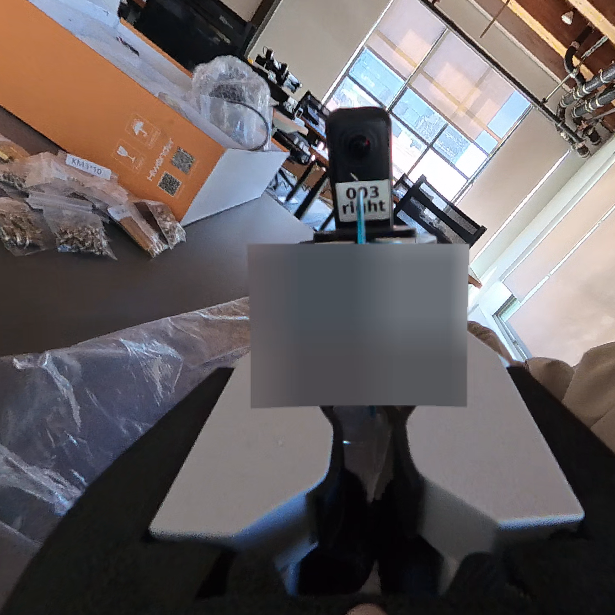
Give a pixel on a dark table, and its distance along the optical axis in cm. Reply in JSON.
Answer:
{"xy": [19, 294], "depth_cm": 25.1}

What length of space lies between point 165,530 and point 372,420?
304 mm

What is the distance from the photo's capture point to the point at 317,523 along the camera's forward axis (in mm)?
70

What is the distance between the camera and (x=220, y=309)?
1.187 ft

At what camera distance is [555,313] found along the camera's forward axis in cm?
360.6

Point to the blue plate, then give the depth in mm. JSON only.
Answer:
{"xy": [361, 222], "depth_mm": 305}

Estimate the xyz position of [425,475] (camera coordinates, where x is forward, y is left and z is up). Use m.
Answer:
(0.069, -0.020, -0.028)

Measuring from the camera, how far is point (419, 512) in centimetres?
6.9

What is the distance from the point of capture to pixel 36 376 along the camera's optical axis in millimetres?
194

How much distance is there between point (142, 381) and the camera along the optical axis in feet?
0.81

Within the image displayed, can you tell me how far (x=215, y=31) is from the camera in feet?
6.88

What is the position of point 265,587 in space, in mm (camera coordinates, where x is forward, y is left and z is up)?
(57, 5, -36)

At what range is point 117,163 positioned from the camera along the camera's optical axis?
422 mm
